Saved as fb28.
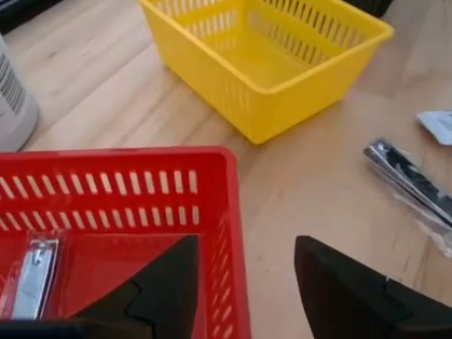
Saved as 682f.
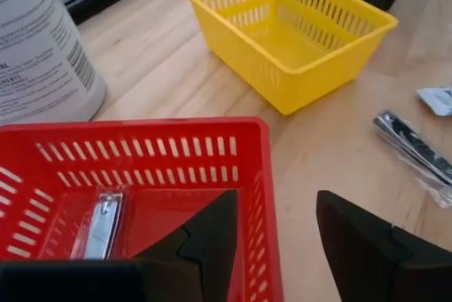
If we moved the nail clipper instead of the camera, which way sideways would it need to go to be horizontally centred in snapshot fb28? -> right
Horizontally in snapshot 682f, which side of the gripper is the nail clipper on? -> left
